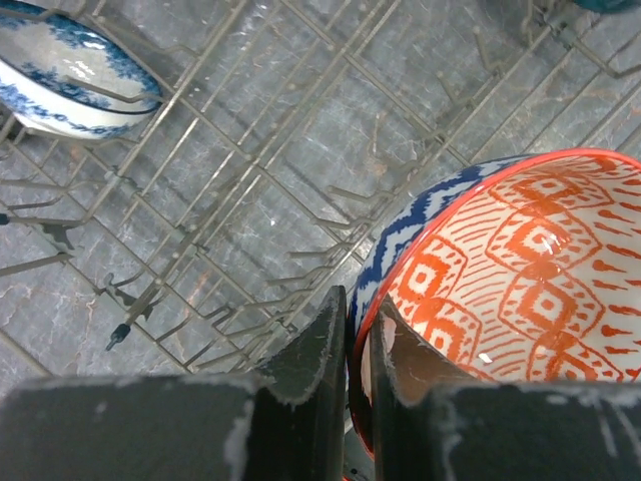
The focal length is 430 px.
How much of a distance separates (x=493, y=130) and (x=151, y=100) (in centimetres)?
26.9

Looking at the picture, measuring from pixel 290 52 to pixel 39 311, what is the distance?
1.189 ft

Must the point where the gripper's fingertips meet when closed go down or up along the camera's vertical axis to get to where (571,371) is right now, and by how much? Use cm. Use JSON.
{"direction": "down", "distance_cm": 3.3}

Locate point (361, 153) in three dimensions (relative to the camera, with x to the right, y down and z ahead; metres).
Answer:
(0.035, -0.073, 0.366)

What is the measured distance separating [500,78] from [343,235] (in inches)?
7.16

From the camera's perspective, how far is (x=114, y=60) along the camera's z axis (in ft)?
1.217

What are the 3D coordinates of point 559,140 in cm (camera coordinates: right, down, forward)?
(19.1, -8.0, 32.7)

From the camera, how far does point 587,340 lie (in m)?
0.158

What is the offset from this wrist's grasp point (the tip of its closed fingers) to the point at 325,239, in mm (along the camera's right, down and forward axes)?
(-8, -19, 238)

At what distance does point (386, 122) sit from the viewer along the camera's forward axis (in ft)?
1.170

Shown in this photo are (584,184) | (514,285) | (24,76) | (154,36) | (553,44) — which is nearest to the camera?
(584,184)

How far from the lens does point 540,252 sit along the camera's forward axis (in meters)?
0.161

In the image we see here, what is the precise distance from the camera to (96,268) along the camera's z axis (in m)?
0.445

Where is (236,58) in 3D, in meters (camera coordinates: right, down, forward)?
(-0.070, -0.154, 0.376)

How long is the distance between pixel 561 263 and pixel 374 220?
0.220m

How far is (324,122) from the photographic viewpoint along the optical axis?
0.368 meters

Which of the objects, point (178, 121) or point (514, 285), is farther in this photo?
point (178, 121)

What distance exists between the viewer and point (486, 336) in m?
0.173

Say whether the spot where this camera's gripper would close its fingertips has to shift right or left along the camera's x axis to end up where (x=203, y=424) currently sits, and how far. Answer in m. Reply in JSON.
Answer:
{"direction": "left", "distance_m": 0.022}

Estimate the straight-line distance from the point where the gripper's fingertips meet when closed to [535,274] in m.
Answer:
0.075

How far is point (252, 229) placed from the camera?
40.0cm

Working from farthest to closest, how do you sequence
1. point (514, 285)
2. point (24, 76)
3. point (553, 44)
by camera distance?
point (553, 44), point (24, 76), point (514, 285)

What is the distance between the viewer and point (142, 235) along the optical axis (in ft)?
1.400

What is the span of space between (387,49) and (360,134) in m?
0.071

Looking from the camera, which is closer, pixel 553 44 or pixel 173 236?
pixel 553 44

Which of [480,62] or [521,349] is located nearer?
[521,349]

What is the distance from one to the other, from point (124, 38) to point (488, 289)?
1.251 ft
